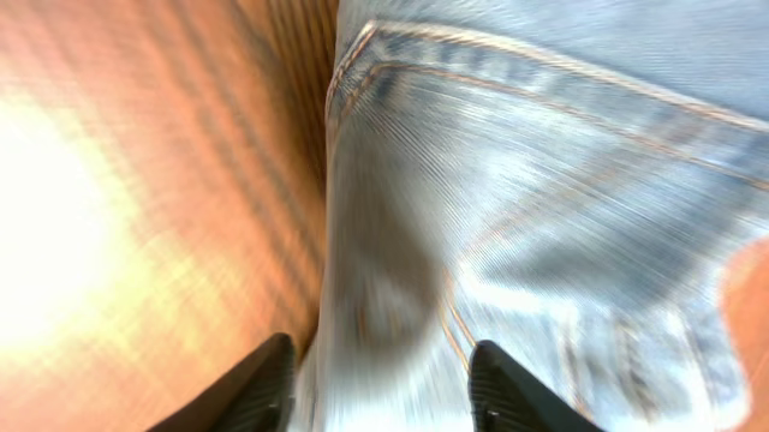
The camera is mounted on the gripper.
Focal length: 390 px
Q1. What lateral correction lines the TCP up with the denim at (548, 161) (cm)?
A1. 6.9 cm to the right

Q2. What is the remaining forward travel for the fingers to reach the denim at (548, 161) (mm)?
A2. About 86 mm

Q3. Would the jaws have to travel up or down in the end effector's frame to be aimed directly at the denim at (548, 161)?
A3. Up

